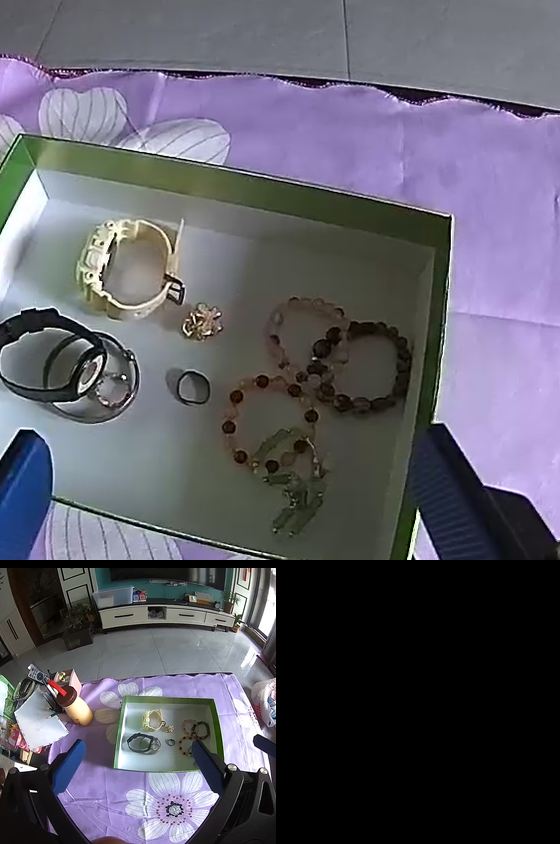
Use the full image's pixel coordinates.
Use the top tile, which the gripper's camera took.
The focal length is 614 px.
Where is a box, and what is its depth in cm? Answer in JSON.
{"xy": [235, 192], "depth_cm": 36.7}
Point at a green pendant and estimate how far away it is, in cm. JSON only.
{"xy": [296, 500], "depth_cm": 33.1}
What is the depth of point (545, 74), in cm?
109.8
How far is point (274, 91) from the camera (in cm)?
47.7
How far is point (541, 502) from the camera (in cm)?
32.9
